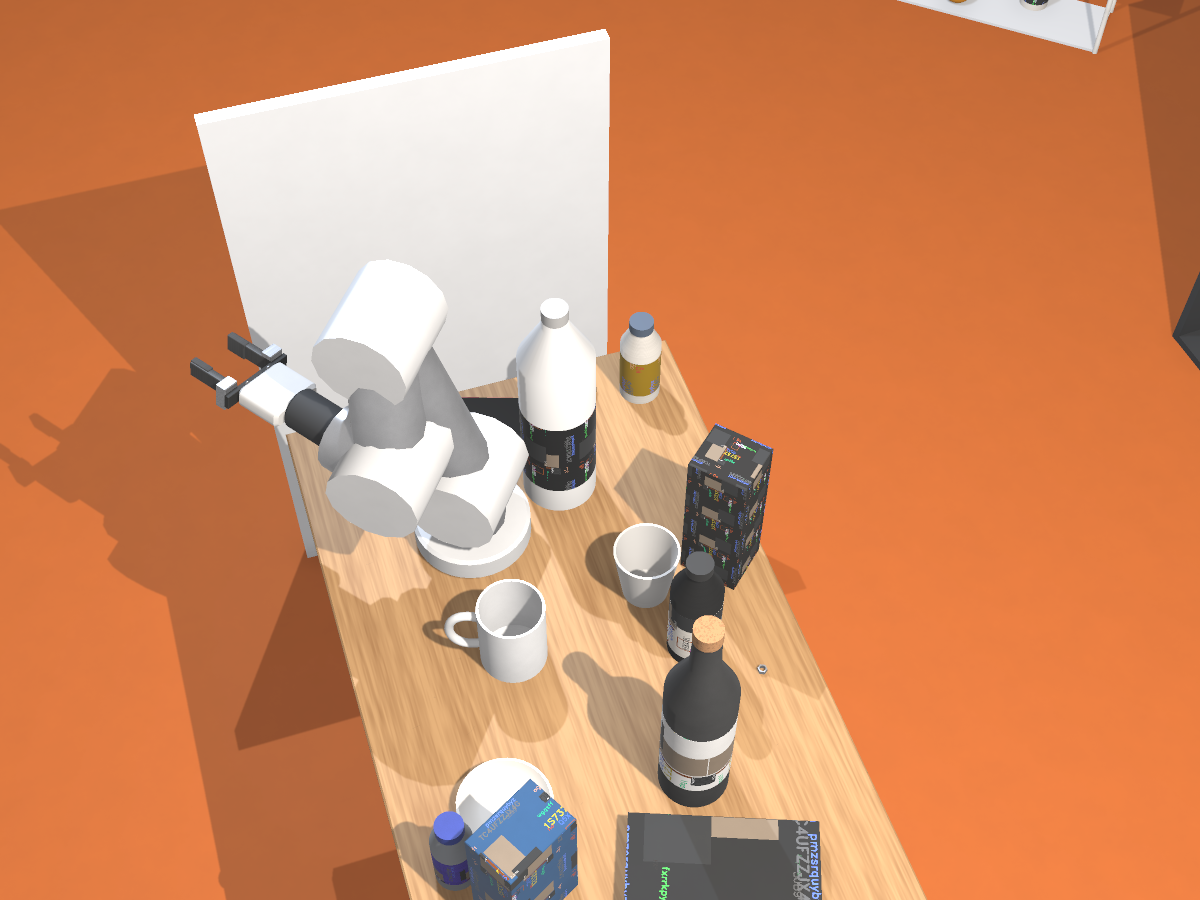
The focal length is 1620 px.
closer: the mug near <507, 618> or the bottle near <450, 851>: The bottle
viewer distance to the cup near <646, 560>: 1.9 m
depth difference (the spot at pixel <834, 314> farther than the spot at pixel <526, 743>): 1.3 m
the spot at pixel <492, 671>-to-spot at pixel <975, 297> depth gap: 1.2 m
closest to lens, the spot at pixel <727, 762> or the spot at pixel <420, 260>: The spot at pixel <727, 762>
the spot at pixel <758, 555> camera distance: 1.9 m
